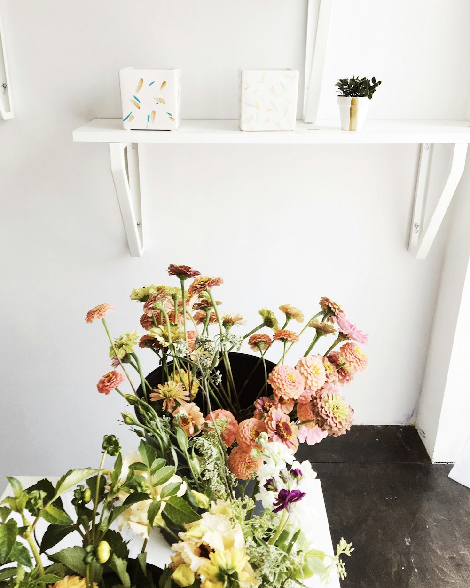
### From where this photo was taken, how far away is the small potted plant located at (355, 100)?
166 cm.

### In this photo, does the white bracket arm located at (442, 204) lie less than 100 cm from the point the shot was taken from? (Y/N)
N.

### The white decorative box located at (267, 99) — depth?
164 cm.

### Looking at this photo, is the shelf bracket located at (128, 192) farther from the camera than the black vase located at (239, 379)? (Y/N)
Y.

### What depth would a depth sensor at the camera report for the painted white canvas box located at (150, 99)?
163 cm.

